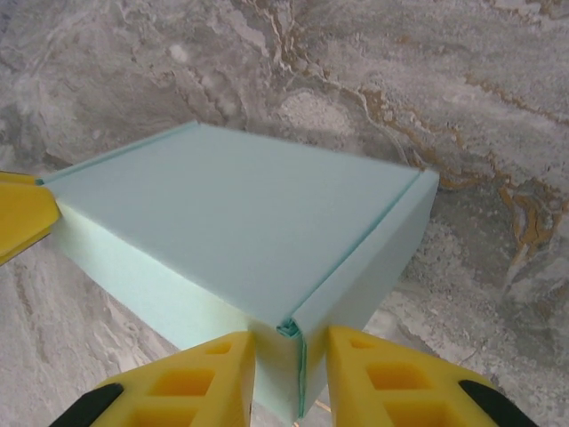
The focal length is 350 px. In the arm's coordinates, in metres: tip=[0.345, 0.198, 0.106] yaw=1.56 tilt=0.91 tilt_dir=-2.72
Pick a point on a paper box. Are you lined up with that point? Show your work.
Paper box: at (220, 231)
Where the gripper would land, going straight down: (289, 345)
Error right in the picture ~ -0.026 m
Error up in the picture ~ 0.037 m
Picture right, in the arm's axes = (cos(yaw), sin(yaw)) = (cos(1.56), sin(1.56)) = (0.011, 1.000)
Picture up, in the arm's axes = (-sin(yaw), cos(yaw)) = (-1.000, 0.011)
Move = error right * picture right + error up * picture up = -0.026 * (0.011, 1.000) + 0.037 * (-1.000, 0.011) = (-0.037, -0.026) m
Target = tip + move = (0.345, 0.198) + (-0.037, -0.026) = (0.308, 0.172) m
Length of the move = sqrt((-0.037)**2 + (-0.026)**2) = 0.045 m
Lined up (within 0.02 m)? 0.045 >= 0.02, so no
